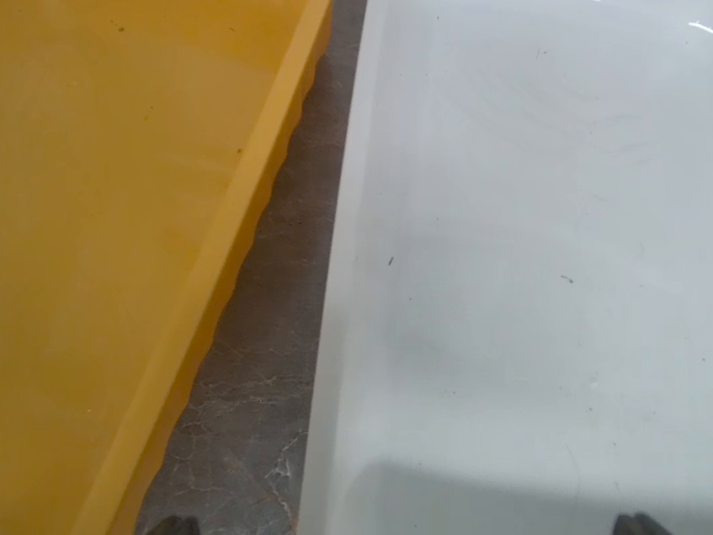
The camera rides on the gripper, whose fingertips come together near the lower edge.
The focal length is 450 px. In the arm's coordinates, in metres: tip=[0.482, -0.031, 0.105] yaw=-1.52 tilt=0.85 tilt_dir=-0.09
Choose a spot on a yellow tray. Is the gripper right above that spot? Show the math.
Yellow tray: at (44, 52)
Spot straight below the gripper: (365, 499)
Gap right in the image ≈ -0.169 m
Gap up in the image ≈ 0.198 m
Image right, in the arm's axes = (cos(yaw), sin(yaw)) = (cos(-1.52), sin(-1.52)) = (0.051, -0.999)
Image up, in the arm's axes = (-sin(yaw), cos(yaw)) = (0.999, 0.051)
Move = gap right × image right + gap up × image up = -0.169 × (0.051, -0.999) + 0.198 × (0.999, 0.051) = (0.189, 0.179) m
Goal = tip + move = (0.482, -0.031) + (0.189, 0.179) = (0.671, 0.148) m
Length of the move = √(0.189² + 0.179²) = 0.260 m
Lined up (within 0.02 m)? 0.260 ≥ 0.02, so no
